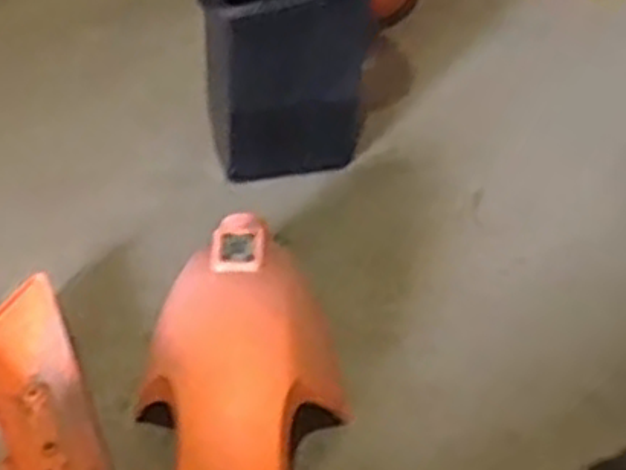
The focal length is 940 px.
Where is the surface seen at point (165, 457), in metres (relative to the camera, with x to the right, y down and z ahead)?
(-0.159, 0.240, 1.007)

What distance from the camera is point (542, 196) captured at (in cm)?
143.9

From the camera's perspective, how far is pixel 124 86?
1593 mm

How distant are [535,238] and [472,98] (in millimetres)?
307

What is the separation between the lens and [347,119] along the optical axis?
1.364 m

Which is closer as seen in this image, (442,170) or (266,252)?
(266,252)

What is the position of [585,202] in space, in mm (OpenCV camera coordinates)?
(403, -49, 1432)

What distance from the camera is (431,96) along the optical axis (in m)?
1.566

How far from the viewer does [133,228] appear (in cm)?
132.7

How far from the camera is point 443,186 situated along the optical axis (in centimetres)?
142.4

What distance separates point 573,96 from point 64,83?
87.4cm

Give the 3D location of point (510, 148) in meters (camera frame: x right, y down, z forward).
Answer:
(0.310, -0.136, 1.505)

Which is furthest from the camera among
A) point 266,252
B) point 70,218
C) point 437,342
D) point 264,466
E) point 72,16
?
point 72,16

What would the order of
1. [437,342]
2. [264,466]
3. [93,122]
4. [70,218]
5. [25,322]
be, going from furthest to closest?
[93,122] > [70,218] > [437,342] > [25,322] > [264,466]

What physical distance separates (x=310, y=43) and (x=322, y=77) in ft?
0.219

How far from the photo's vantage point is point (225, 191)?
1.336 m

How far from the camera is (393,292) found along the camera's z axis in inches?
49.66

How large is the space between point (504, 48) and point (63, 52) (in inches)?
31.76

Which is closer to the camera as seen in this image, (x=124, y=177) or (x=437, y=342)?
(x=437, y=342)

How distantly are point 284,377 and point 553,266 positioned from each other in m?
0.595

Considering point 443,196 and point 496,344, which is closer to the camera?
point 496,344

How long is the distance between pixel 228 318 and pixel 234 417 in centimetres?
10.5

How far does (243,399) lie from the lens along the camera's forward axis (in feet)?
2.916
